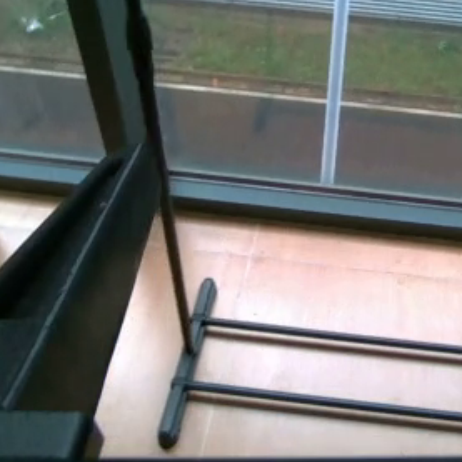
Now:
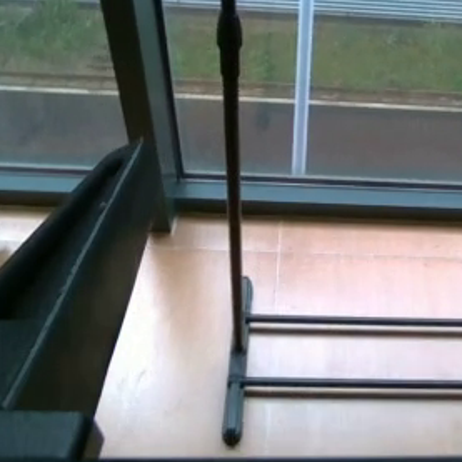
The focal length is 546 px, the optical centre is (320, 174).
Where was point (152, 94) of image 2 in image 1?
[122, 89]
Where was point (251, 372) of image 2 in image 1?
[197, 376]
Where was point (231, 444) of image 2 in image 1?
[165, 448]
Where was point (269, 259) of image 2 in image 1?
[239, 262]
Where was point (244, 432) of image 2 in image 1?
[180, 438]
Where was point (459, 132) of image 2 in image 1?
[444, 145]
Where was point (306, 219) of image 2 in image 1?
[283, 225]
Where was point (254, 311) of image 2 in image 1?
[213, 314]
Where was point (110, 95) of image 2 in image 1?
hidden
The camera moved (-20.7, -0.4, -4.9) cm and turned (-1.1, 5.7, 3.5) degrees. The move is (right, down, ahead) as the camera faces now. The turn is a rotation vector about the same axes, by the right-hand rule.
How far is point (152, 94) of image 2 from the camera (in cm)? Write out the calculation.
In image 1: (122, 89)
Lens distortion: small
Without the rotation = (122, 89) rotated by (1.1, -5.7, -3.5) degrees = (52, 89)
Parallax in x = 52 − 152 = -100 px
Pixels from centre = 52 − 320 = -268 px
Depth = (focal length × move right − pixels from centre × move ahead) ÷ parallax = (546 × (-20.7) − (-268) × (-4.9)) ÷ (-100) = (-11302.2 − 1313.2) ÷ (-100) = -12615.4 ÷ (-100) = 126.2 cm
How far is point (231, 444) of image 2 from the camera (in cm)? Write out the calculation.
In image 1: (165, 448)
Lens distortion: too large to triangulate
Depth by eye ≈ 113.5 cm
